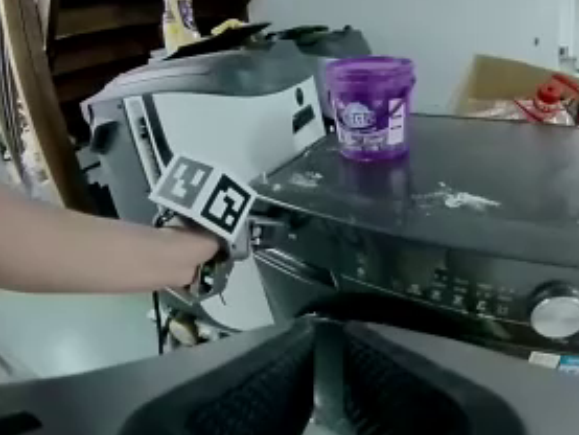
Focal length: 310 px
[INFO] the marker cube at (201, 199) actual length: 10.0 centimeters
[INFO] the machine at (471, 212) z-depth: 40.7 centimeters
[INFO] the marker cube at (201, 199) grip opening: 5.9 centimeters
